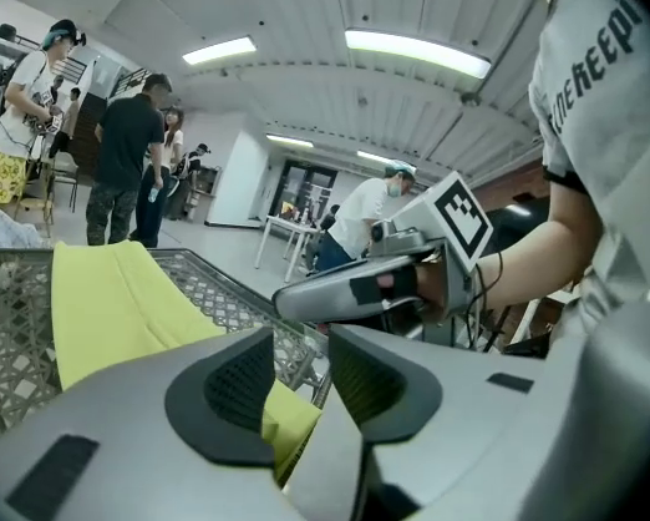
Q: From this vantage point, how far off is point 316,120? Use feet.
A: 10 ft
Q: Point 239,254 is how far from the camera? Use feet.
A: 9 ft
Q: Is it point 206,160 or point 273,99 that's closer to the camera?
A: Point 273,99
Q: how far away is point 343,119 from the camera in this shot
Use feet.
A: 9 ft
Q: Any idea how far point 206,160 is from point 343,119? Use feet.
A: 10 ft
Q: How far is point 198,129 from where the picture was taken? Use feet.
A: 10 ft
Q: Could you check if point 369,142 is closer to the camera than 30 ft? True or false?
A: True
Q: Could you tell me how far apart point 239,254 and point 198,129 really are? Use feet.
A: 11 ft
